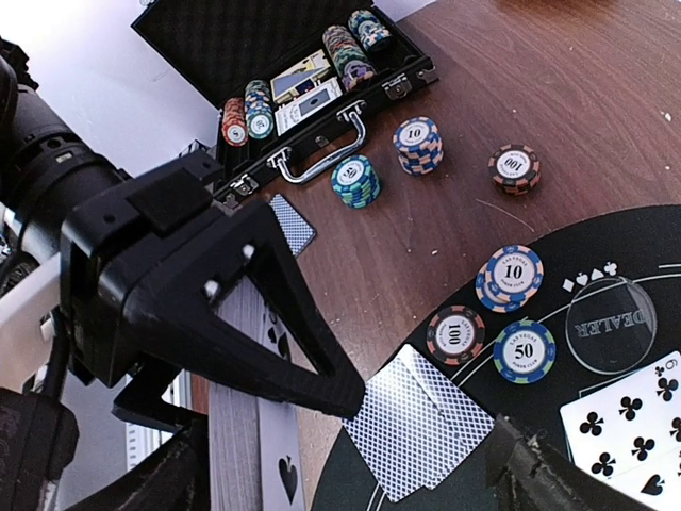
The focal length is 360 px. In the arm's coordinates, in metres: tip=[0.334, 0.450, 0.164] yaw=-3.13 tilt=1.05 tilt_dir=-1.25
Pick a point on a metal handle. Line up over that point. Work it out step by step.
Metal handle: at (351, 114)
Going straight down, the gripper lands at: (459, 443)
Error right in the picture ≈ -0.050 m
Error up in the picture ≈ 0.308 m
Picture right, in the arm's axes = (cos(yaw), sin(yaw)) = (cos(-3.13), sin(-3.13)) = (-1.000, -0.012)
Picture up, in the arm's axes = (-sin(yaw), cos(yaw)) = (0.012, -1.000)
Move = error right × picture right + error up × picture up = -0.050 × (-1.000, -0.012) + 0.308 × (0.012, -1.000) = (0.054, -0.307) m
Goal = tip + move = (0.334, 0.450) + (0.054, -0.307) = (0.388, 0.143) m
Length of the move = √(0.054² + (-0.307)²) = 0.312 m
Lined up before moving (within 0.02 m)? 0.312 ≥ 0.02, so no
